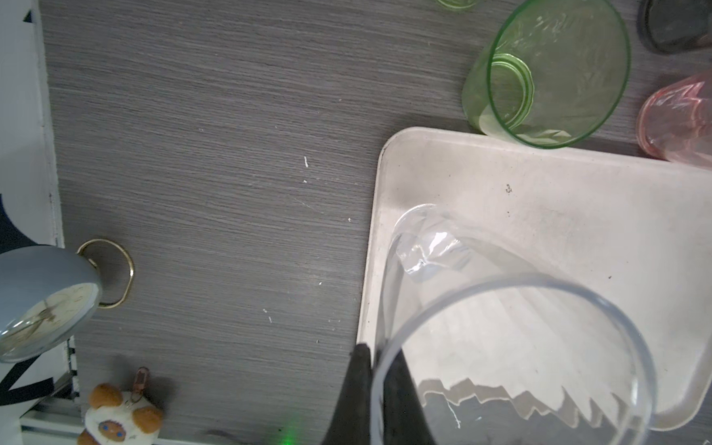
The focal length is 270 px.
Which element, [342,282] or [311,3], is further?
[342,282]

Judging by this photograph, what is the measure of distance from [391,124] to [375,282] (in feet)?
0.479

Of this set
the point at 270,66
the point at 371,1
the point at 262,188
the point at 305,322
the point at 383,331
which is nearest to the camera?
the point at 383,331

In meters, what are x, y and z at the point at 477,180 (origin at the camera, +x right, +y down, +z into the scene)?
(0.111, -0.036, 0.237)

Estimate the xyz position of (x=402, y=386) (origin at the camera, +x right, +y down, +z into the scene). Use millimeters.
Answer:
(13, 41, 74)

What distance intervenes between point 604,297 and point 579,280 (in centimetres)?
3.3

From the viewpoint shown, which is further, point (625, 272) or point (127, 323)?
point (127, 323)

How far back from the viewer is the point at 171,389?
338 mm

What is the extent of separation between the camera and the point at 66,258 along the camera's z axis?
0.834 ft

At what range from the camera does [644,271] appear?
0.823 ft

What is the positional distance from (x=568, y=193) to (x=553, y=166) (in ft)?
0.094

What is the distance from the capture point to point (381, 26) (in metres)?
0.223

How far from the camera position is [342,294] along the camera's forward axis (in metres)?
0.291

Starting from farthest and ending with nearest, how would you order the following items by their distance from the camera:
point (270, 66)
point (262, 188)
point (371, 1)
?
point (262, 188) > point (270, 66) > point (371, 1)

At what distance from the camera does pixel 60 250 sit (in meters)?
0.257

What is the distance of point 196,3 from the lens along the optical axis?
0.231 meters

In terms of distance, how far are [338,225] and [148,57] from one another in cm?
22.0

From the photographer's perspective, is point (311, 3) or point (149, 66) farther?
point (149, 66)

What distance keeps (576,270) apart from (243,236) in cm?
33.1

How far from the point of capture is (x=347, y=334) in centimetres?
30.2

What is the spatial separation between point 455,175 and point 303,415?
30.7cm

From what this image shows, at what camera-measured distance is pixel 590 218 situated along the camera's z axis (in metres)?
0.240

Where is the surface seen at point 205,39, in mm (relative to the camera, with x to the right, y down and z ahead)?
(-131, -151, 238)
